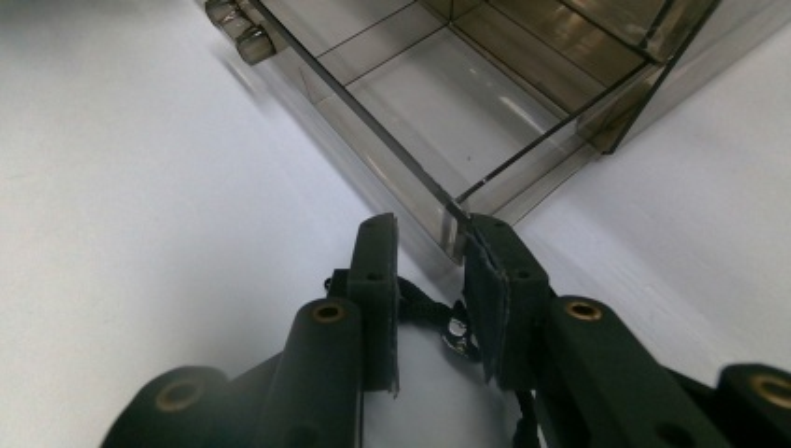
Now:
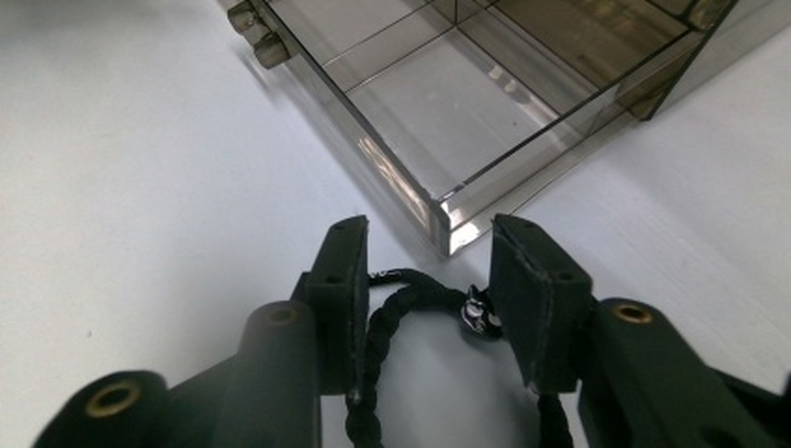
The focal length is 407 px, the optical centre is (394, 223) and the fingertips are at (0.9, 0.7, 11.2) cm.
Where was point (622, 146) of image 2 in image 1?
[583, 184]
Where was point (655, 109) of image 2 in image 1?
[619, 140]
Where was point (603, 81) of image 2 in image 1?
[574, 105]
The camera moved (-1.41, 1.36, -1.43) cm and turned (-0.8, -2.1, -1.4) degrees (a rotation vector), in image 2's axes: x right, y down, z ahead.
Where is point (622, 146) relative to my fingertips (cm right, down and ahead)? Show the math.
Same point in image 1: (583, 184)
Lens distortion: small
With the camera's turn undone = (583, 184) rotated by (0.8, 2.1, 1.4) degrees = (603, 182)
Parallax in y = 182 - 146 = 36 px
Pixels from centre = 182 - 223 = -41 px
Depth = (focal length * move down - pixels from centre * move ahead) / parallax = (407 * 1.36 - (-41) * (-1.43)) / 36 = (553.52 - 58.63) / 36 = 494.89 / 36 = 13.7 cm
Right of the camera = (x - centre x) * depth / focal length = (622 - 394) * 13.7 / 407 = 7.7 cm
Down from the camera = (y - centre y) * depth / focal length = (146 - 223) * 13.7 / 407 = -2.6 cm
Offset = (right, down, depth) - fingertips = (7.7, -2.6, 13.7) - (0.9, 0.7, 11.2) = (6.8, -3.3, 2.5) cm
Between the fingers? no
